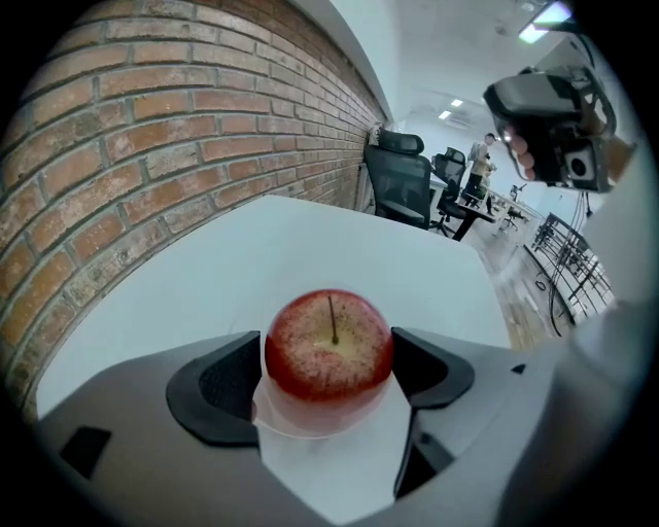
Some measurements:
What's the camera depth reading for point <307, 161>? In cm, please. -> Looks like 58.5 cm.
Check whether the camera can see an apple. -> yes
